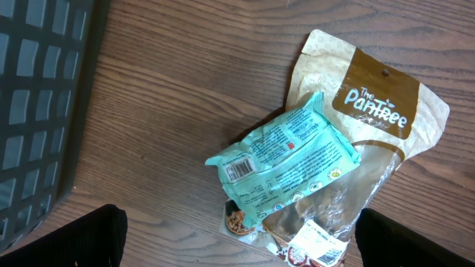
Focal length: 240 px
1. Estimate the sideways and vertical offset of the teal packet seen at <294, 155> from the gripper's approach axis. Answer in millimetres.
Move the gripper 50mm to the right and 39mm down.
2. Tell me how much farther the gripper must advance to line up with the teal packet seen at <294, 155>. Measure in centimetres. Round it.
About 11cm, forward only.
